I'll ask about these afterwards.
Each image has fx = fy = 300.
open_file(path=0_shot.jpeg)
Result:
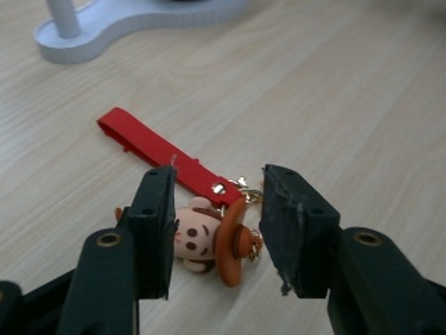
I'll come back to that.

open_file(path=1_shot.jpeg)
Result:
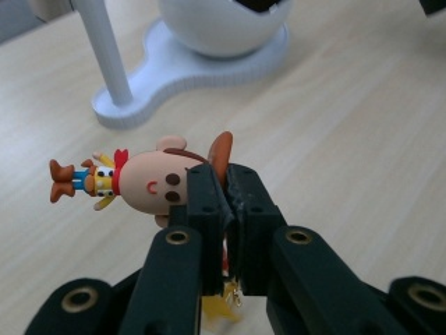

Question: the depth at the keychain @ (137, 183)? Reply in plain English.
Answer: The keychain @ (137, 183) sits about 0.123 m away.

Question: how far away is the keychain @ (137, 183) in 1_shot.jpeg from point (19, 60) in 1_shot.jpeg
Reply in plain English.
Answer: About 0.336 m apart.

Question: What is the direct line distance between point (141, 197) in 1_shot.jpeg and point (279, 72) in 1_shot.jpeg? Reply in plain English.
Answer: Around 0.247 m.

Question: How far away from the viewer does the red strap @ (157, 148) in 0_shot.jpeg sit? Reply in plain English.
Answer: The red strap @ (157, 148) in 0_shot.jpeg sits about 0.183 m away.

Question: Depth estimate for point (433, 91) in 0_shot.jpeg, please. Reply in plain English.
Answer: I'd say 0.260 m.

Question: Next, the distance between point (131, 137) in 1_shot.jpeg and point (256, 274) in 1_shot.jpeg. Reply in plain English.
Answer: approx 0.213 m

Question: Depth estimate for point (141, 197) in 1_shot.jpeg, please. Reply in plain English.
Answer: Depth: 0.126 m.

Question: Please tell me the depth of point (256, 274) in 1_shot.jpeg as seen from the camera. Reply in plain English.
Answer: Point (256, 274) in 1_shot.jpeg sits about 0.082 m away.

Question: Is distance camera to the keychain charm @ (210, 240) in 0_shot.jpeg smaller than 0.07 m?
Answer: no

